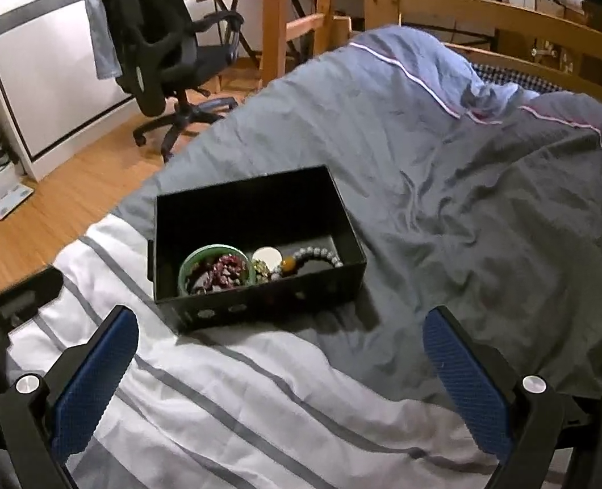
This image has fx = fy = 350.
Question: What distance is the point at (156, 464) from the camera at, in cm?
Answer: It's about 19.9 centimetres away.

Question: Can you tell how far the point at (271, 333) is from the camera, in cm?
Answer: That's 28.5 centimetres.

Question: Going by depth from the camera, is the point at (462, 234) the nearer one relative to the point at (9, 108)? Yes or no?
Answer: Yes

Question: Is it the case that the point at (343, 273) lies farther from the camera than the point at (133, 61)? Yes or no?
Answer: No

